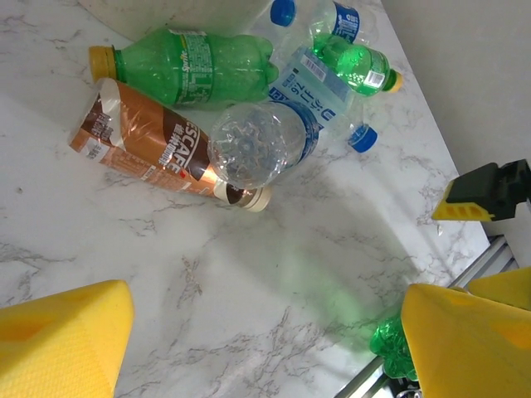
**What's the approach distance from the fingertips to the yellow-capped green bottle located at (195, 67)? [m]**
0.22 m

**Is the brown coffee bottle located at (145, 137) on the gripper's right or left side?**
Left

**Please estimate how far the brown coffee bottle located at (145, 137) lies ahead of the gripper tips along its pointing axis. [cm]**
15 cm

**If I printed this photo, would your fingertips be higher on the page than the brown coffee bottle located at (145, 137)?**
No

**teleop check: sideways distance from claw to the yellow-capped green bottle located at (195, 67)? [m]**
Left: 0.06 m

